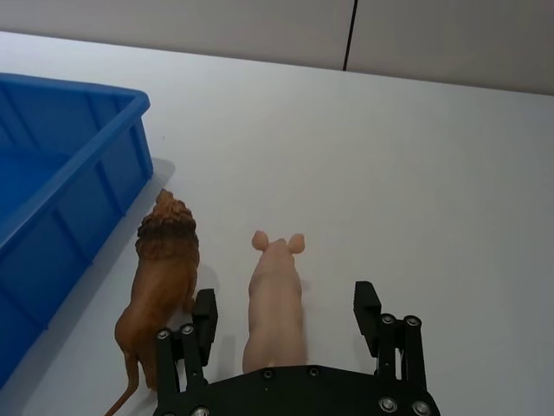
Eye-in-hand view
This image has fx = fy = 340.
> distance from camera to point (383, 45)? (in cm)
45.5 cm
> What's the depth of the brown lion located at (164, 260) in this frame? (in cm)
17.6 cm
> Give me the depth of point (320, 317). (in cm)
21.6 cm
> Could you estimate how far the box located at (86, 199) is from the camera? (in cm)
21.8 cm
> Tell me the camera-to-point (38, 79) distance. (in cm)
27.7 cm
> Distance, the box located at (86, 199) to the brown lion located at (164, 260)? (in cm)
8.3 cm
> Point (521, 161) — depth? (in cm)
34.2 cm
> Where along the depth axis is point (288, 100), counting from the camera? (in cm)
41.2 cm
